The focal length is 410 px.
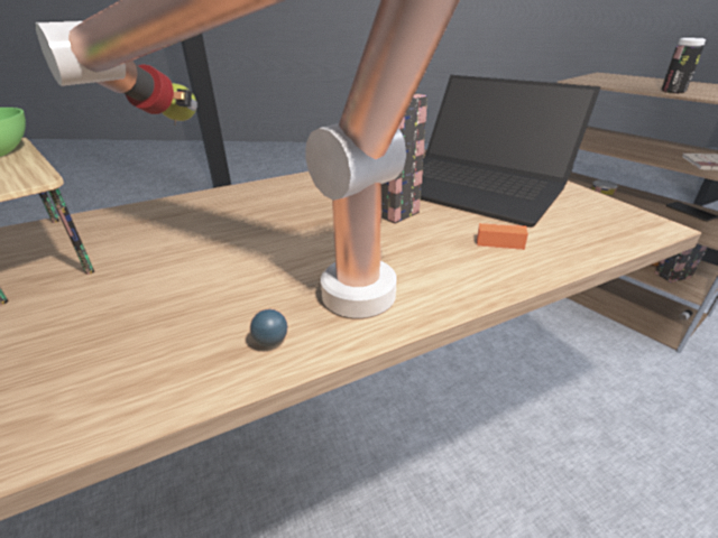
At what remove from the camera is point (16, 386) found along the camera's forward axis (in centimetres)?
43.2

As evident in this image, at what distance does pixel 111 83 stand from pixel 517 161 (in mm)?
763

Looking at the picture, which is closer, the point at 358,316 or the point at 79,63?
the point at 358,316

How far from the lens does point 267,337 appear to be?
0.450 meters

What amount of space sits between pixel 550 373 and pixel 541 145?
81.5 centimetres

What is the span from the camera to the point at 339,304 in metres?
0.505

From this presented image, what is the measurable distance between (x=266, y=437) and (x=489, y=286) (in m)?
0.881

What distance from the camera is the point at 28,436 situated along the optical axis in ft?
1.249

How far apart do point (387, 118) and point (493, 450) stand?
1.042 m

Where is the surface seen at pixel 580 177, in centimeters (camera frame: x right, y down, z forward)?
(93.1, -38.4, 173.5)

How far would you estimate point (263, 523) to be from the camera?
98.1 centimetres

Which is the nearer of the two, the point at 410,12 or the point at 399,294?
the point at 410,12

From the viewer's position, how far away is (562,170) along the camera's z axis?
84.7 centimetres

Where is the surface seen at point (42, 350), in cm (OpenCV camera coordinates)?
(-36.6, 9.4, 47.7)

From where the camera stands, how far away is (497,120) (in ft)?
3.016

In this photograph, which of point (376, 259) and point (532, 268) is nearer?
point (376, 259)

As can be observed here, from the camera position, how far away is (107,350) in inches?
18.69
